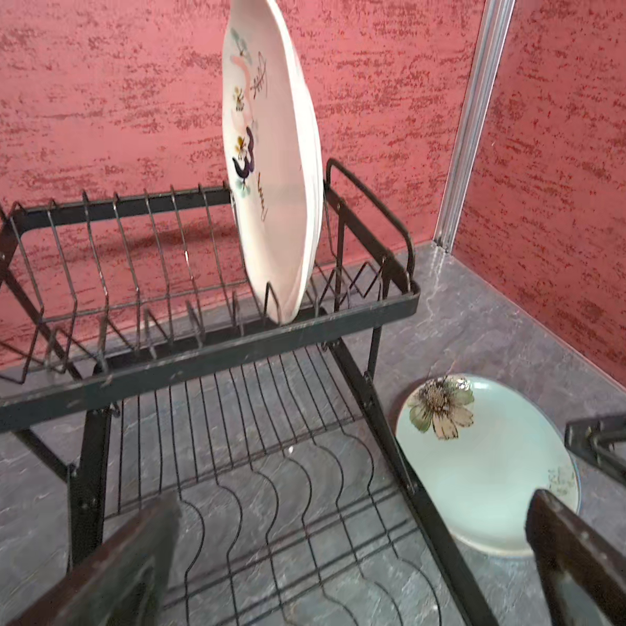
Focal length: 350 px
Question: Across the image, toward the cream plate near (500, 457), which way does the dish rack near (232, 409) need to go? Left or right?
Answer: Right.

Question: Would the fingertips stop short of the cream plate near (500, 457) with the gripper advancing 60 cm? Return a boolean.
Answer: False

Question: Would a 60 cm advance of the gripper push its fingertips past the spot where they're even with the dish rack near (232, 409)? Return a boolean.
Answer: True

